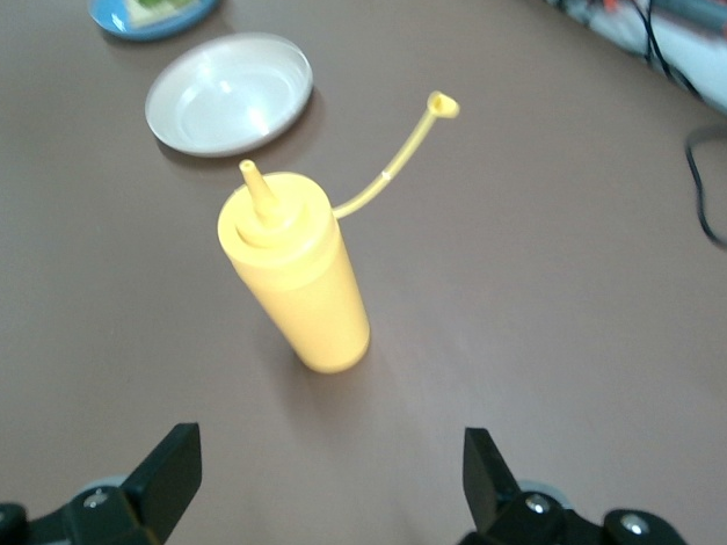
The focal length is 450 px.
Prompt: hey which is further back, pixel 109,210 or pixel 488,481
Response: Pixel 109,210 is further.

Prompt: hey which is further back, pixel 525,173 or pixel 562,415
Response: Pixel 525,173 is further.

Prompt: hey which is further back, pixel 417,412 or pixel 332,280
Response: Pixel 417,412 is further.

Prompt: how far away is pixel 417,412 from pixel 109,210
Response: It comes to 390 mm.

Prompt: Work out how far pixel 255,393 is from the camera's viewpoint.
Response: About 358 mm from the camera.

